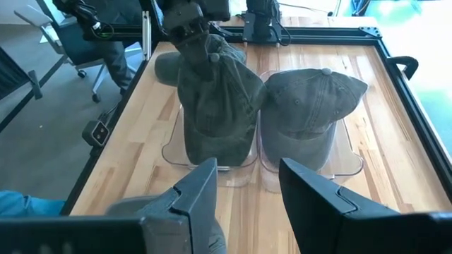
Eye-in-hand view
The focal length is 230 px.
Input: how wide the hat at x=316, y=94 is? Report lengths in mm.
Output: About 148 millimetres across.
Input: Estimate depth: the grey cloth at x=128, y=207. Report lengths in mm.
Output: Looks like 403 millimetres.
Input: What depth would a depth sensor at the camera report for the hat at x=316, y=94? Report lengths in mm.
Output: Close to 382 millimetres.
